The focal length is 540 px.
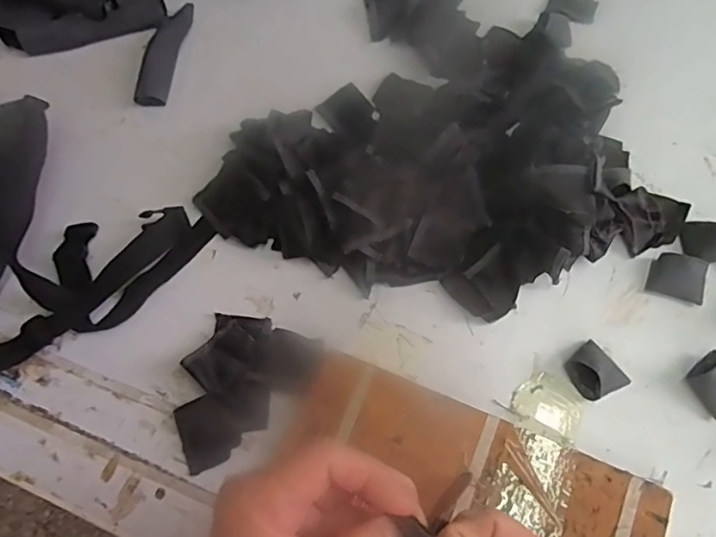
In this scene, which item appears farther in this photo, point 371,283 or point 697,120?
point 697,120

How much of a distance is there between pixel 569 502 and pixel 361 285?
0.764ft

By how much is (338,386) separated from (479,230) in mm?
178

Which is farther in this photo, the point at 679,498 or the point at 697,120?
the point at 697,120

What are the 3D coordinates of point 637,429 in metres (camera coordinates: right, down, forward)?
(0.217, 0.125, 0.401)

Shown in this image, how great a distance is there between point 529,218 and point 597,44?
10.69 inches

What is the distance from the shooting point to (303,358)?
1.410 feet

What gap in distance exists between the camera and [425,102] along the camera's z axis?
0.535 m

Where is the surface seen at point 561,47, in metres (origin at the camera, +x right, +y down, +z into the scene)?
(0.215, -0.230, 0.568)

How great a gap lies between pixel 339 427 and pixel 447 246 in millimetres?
175

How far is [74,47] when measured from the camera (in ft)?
2.024

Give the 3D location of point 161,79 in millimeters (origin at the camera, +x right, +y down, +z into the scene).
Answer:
(-203, -195, 584)

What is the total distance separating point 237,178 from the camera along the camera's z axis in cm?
49.6

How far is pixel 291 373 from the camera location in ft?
1.397

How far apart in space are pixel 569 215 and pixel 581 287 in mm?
68

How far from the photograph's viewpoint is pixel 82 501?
40.0 centimetres

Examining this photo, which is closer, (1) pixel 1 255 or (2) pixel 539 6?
(1) pixel 1 255

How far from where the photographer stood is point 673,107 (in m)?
0.545

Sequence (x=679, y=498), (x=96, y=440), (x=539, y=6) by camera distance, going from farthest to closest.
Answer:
(x=539, y=6) > (x=96, y=440) > (x=679, y=498)

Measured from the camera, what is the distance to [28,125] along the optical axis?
48.5cm

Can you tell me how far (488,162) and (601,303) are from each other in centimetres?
15.6

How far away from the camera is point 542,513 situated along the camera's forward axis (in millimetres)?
364

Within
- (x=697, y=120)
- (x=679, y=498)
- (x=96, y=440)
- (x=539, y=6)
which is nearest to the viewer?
(x=679, y=498)
